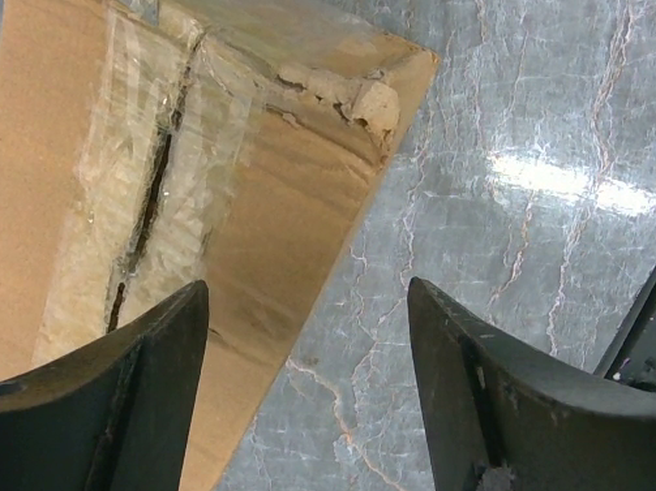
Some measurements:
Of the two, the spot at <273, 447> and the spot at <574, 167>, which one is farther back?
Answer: The spot at <273, 447>
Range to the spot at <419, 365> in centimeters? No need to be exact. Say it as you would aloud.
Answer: Fourteen centimetres
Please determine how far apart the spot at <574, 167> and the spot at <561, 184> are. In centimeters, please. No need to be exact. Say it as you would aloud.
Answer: One centimetre
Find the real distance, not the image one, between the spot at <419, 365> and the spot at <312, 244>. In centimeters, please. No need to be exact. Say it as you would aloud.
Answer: Four centimetres
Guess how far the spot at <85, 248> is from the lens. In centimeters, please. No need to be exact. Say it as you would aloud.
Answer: Sixteen centimetres
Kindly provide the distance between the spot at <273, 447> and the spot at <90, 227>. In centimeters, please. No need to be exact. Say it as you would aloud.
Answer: Twenty-seven centimetres
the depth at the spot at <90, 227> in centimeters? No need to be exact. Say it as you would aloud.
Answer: Fifteen centimetres
